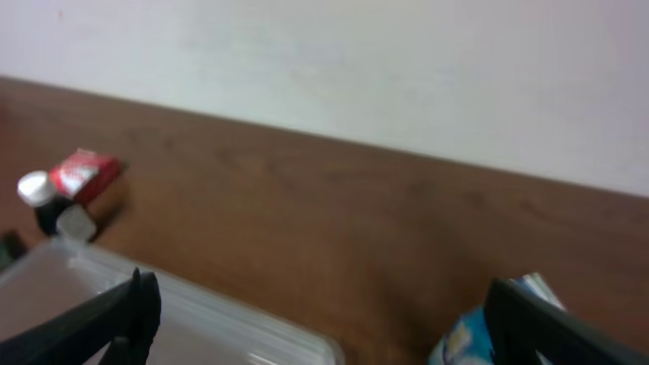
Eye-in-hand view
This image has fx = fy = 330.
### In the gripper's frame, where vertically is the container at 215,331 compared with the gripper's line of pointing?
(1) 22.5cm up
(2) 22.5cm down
2

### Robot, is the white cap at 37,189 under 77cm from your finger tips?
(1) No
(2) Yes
2

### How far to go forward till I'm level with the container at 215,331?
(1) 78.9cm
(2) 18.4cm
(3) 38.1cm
2

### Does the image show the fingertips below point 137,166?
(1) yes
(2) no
1

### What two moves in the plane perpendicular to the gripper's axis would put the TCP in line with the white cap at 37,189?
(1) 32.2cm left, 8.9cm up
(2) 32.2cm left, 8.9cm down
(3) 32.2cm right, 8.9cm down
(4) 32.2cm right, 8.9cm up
2

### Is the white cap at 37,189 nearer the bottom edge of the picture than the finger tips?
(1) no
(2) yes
1

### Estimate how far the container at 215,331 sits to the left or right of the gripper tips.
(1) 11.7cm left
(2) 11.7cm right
1

